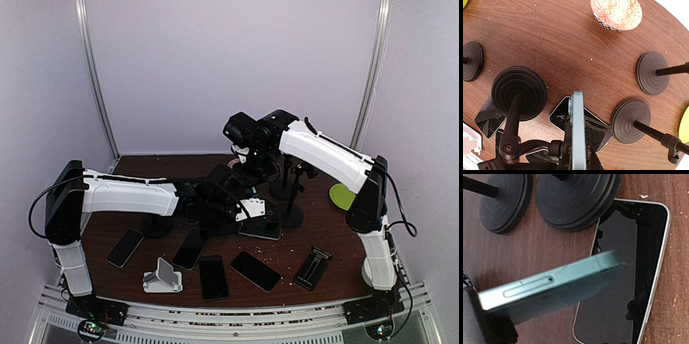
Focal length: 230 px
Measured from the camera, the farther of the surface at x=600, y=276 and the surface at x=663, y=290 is the surface at x=663, y=290.
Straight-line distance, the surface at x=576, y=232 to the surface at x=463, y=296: 18.8 centimeters.
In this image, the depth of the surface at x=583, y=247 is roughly 24.2 centimeters.
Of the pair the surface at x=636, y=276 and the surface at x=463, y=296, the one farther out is the surface at x=636, y=276.
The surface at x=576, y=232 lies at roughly 24.9 centimeters from the camera.
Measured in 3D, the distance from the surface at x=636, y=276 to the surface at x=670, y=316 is 4.7 centimeters.
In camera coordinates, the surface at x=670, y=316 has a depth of 18.3 centimeters.
